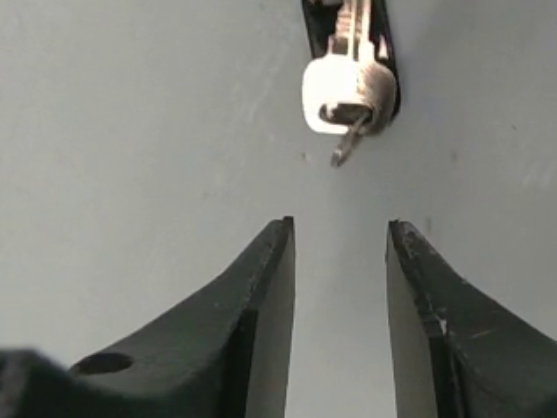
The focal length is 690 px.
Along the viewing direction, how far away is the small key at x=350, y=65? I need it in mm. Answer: 184
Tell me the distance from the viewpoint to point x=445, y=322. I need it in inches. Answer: 3.5
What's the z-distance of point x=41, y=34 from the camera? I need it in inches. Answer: 8.3
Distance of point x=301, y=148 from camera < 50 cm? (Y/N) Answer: Y.
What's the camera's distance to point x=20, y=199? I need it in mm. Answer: 227
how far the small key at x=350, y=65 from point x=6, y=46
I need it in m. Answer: 0.107
